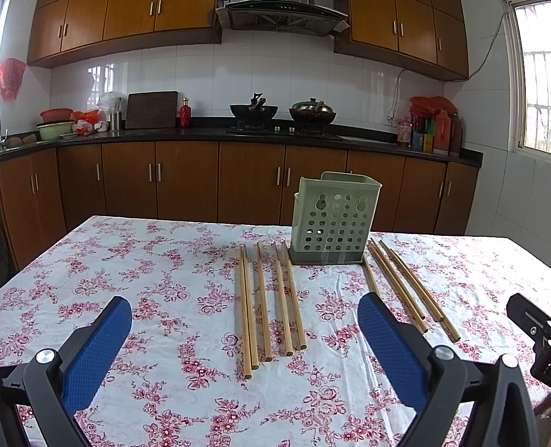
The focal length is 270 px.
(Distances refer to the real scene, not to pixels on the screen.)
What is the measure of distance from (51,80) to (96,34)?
860 mm

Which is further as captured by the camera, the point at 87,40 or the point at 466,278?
the point at 87,40

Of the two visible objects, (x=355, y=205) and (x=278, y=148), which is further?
(x=278, y=148)

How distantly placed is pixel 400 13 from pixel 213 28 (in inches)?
53.08

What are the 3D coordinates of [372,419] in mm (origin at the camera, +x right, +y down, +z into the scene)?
(90, 170, 182)

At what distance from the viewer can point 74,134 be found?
157.7cm

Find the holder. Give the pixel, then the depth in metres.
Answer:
(334,218), 0.415 metres

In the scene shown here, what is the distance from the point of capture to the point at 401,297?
362 mm

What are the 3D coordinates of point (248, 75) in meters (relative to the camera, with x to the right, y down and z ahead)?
(-0.179, -1.103, 1.814)

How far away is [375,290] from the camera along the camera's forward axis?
370 millimetres

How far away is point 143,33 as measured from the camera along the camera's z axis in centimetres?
130.5

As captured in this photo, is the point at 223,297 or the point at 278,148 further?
the point at 278,148

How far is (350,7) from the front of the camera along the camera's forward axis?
136.5 cm

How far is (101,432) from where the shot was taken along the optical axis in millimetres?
132

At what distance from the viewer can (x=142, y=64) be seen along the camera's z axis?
1689mm

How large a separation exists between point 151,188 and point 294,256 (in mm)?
1330

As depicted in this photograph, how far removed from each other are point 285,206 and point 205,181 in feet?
1.596

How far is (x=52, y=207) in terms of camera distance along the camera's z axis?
1.353 metres
